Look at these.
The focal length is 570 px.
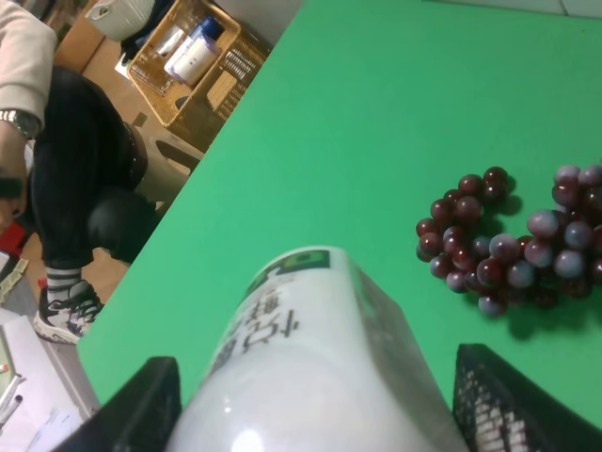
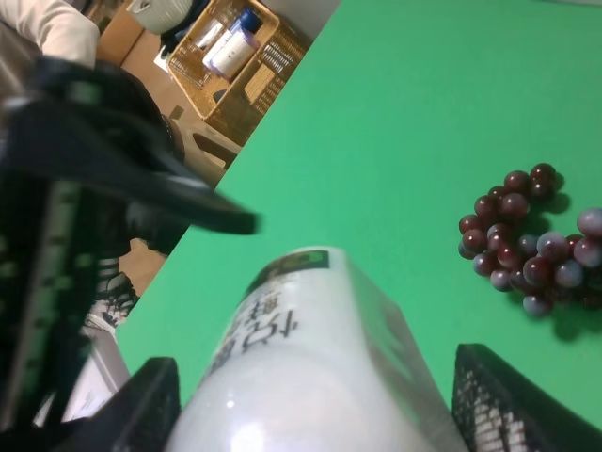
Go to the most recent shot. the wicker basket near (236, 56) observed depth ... 59.6 inches
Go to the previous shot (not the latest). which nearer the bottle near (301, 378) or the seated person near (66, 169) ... the bottle
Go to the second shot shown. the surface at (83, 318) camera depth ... 8.7 inches
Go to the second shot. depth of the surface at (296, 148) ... 28.7 inches
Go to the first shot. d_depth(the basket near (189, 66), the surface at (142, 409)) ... 55.9 inches
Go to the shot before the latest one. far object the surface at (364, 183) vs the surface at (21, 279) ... the surface at (21, 279)
